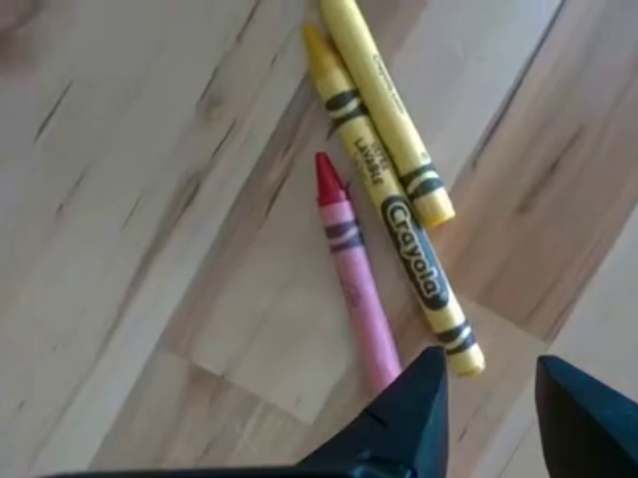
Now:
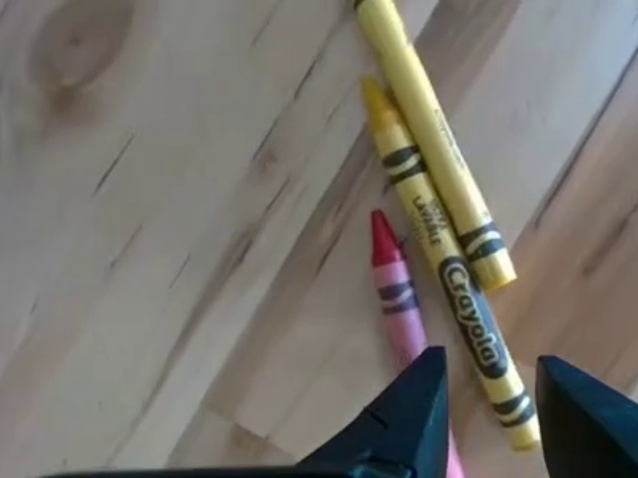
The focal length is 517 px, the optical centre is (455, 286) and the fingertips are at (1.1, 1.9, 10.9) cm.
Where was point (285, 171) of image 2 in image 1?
[231, 116]
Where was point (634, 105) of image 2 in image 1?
[563, 49]
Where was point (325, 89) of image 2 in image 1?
[267, 34]
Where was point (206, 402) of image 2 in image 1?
[162, 341]
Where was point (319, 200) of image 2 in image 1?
[265, 142]
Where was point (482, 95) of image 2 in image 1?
[418, 41]
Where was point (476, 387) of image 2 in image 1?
[421, 318]
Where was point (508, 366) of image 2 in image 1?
[450, 298]
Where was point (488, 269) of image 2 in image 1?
[428, 207]
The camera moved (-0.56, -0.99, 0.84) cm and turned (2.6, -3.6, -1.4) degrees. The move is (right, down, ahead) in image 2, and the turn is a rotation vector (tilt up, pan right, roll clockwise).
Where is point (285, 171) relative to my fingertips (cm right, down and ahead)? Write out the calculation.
Same point in image 1: (231, 116)
Lens distortion: small
Corrected for the turn = (231, 116) rotated by (-2.6, 3.6, 1.4) degrees = (275, 141)
Shift in y = 141 − 171 = -30 px
Pixels from centre = 141 − 286 = -145 px
Depth = (focal length × move down − pixels from centre × move ahead) ÷ shift = (517 × (-0.99) − (-145) × 0.84) ÷ (-30) = (-511.83 − (-121.8)) ÷ (-30) = -390.03 ÷ (-30) = 13.0 cm
Right of the camera = (x − centre x) × depth ÷ focal length = (285 − 455) × 13.0 ÷ 517 = -4.3 cm
Down from the camera = (y − centre y) × depth ÷ focal length = (171 − 286) × 13.0 ÷ 517 = -2.9 cm
Offset = (right, down, depth) − fingertips = (-4.3, -2.9, 13.0) − (1.1, 1.9, 10.9) = (-5.4, -4.8, 2.1) cm
Between the fingers? no
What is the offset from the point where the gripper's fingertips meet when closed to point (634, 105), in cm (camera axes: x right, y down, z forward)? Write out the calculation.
Same point in image 1: (563, 49)
Lens distortion: small
Corrected for the turn = (563, 49) rotated by (-2.6, 3.6, 1.4) degrees = (600, 77)
Shift in x = 600 − 634 = -34 px
Pixels from centre = 600 − 455 = 145 px
Depth = (focal length × move right − pixels from centre × move ahead) ÷ shift = (517 × (-0.56) − 145 × 0.84) ÷ (-34) = (-289.52 − 121.8) ÷ (-34) = -411.32 ÷ (-34) = 12.1 cm
Right of the camera = (x − centre x) × depth ÷ focal length = (634 − 455) × 12.1 ÷ 517 = 4.2 cm
Down from the camera = (y − centre y) × depth ÷ focal length = (105 − 286) × 12.1 ÷ 517 = -4.2 cm
Offset = (right, down, depth) − fingertips = (4.2, -4.2, 12.1) − (1.1, 1.9, 10.9) = (3.1, -6.1, 1.2) cm
Between the fingers? no
